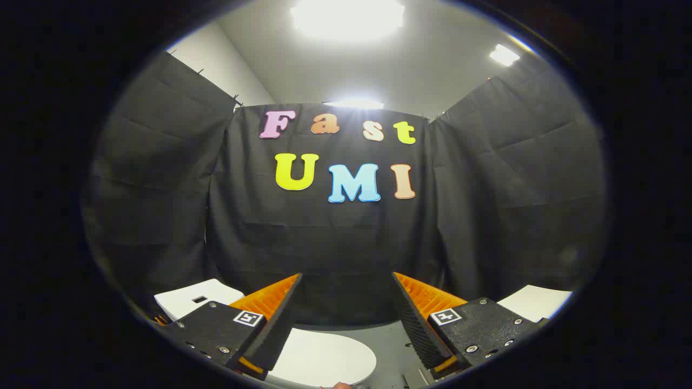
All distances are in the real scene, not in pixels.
A straight line from the spot at column 348, row 106 to the spot at column 430, row 180 would be 104.5cm long.
The distance from the spot at column 486, row 232 to the spot at column 467, row 294 is 42.5cm.
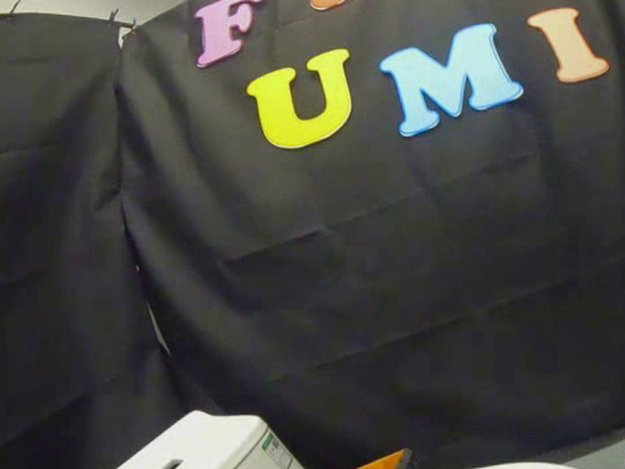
A straight line from the spot at column 246, row 93 to the spot at column 290, row 414 would be 109.2cm long.
The distance from the spot at column 416, row 31 to the spot at column 494, row 257 is 79.2cm.
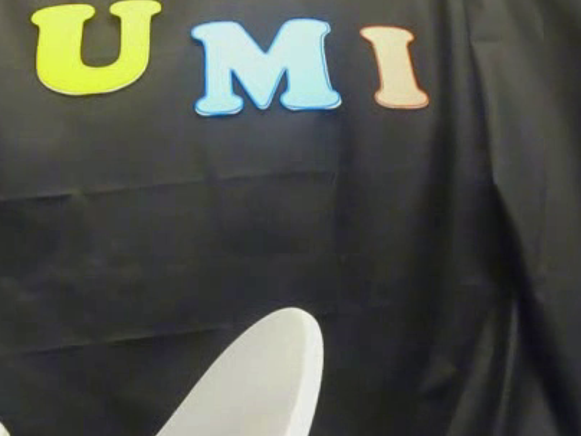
A straight line from the spot at column 312, row 266 to the spot at column 282, row 236 would be 11.0cm long.
The distance from the spot at column 48, row 127 to the spot at column 452, row 108 is 102.3cm.
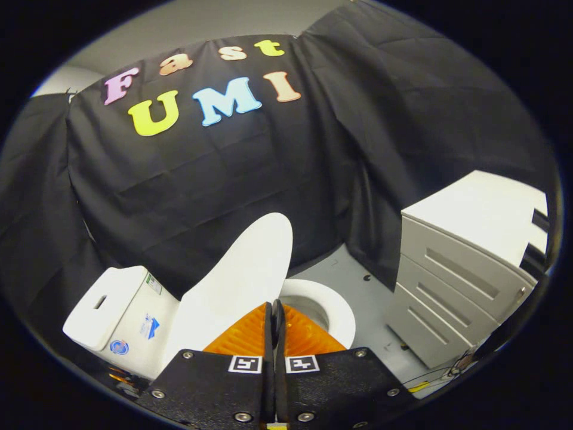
A straight line from the pale grey floor at column 362, row 298 to the black cloth wall at column 188, row 190 would be 106.6cm long.
The distance from the spot at column 362, row 300 to the spot at column 274, row 77 is 152.0cm.
